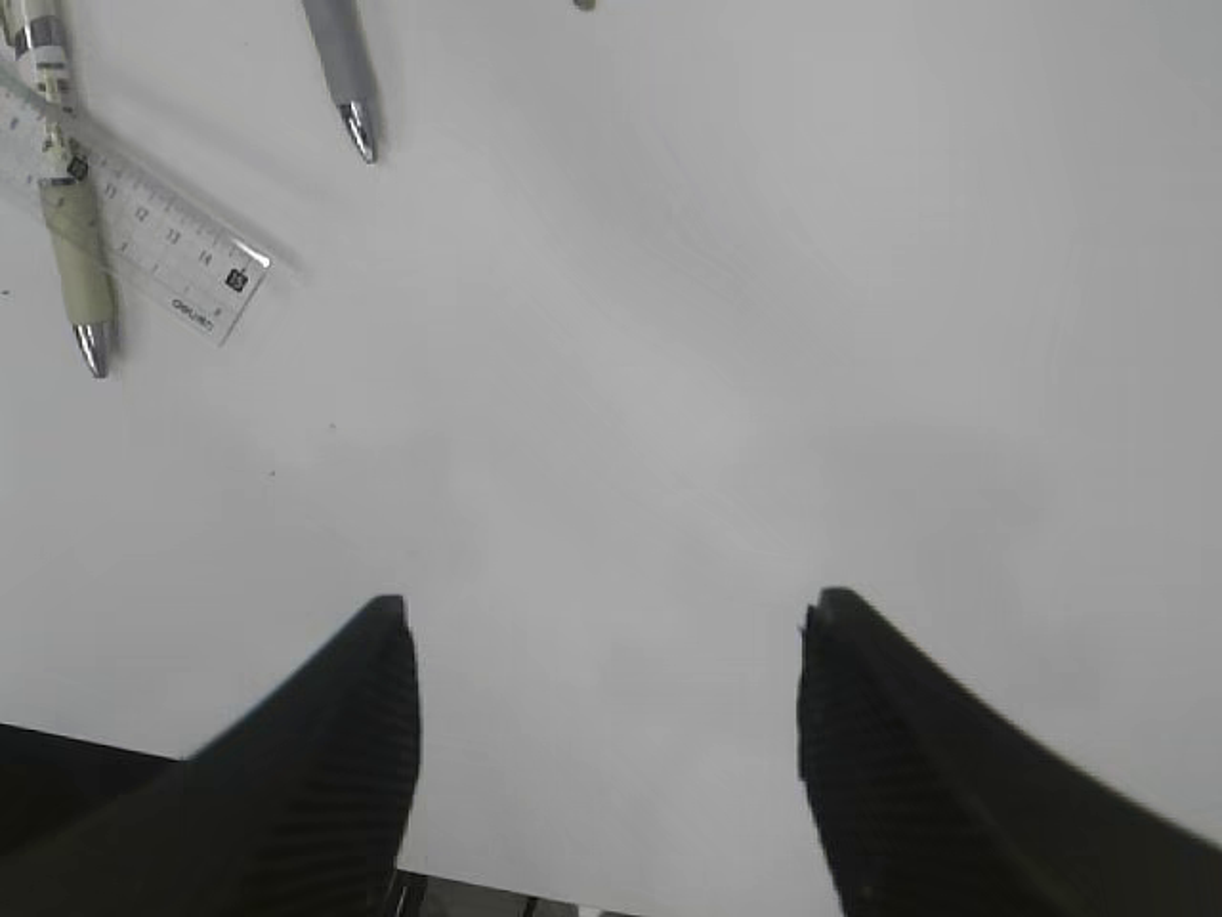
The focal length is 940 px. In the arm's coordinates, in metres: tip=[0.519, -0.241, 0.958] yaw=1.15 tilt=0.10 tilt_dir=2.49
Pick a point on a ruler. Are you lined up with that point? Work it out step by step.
Ruler: at (167, 249)
Going straight down, the gripper lands at: (583, 326)
Error right in the image: about -0.112 m
Error up in the image: about 0.024 m
Image right, in the arm's axes = (cos(yaw), sin(yaw)) = (cos(1.15), sin(1.15)) = (0.408, 0.913)
Image up, in the arm's axes = (-sin(yaw), cos(yaw)) = (-0.913, 0.408)
Move = error right * image right + error up * image up = -0.112 * (0.408, 0.913) + 0.024 * (-0.913, 0.408) = (-0.068, -0.092) m
Goal = tip + move = (0.519, -0.241) + (-0.068, -0.092) = (0.451, -0.333) m
Distance to move = sqrt((-0.068)^2 + (-0.092)^2) = 0.114 m
Lined up (within 0.02 m)? 0.114 >= 0.02, so no
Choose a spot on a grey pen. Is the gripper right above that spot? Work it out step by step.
Grey pen: at (350, 62)
Going straight down, the gripper lands at: (583, 326)
Error right in the image: about -0.062 m
Error up in the image: about 0.072 m
Image right, in the arm's axes = (cos(yaw), sin(yaw)) = (cos(1.15), sin(1.15)) = (0.408, 0.913)
Image up, in the arm's axes = (-sin(yaw), cos(yaw)) = (-0.913, 0.408)
Move = error right * image right + error up * image up = -0.062 * (0.408, 0.913) + 0.072 * (-0.913, 0.408) = (-0.091, -0.027) m
Goal = tip + move = (0.519, -0.241) + (-0.091, -0.027) = (0.428, -0.268) m
Distance to move = sqrt((-0.091)^2 + (-0.027)^2) = 0.095 m
Lined up (within 0.02 m)? 0.095 >= 0.02, so no
